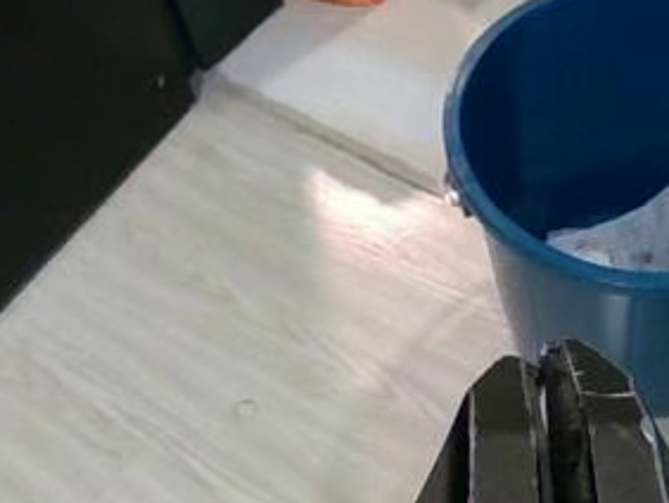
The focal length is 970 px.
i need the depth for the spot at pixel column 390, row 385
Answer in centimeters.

I'd estimate 90.1 centimeters.

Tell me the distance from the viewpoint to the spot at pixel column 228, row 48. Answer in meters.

1.178 meters from the camera.

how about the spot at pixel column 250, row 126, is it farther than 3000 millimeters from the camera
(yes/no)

no

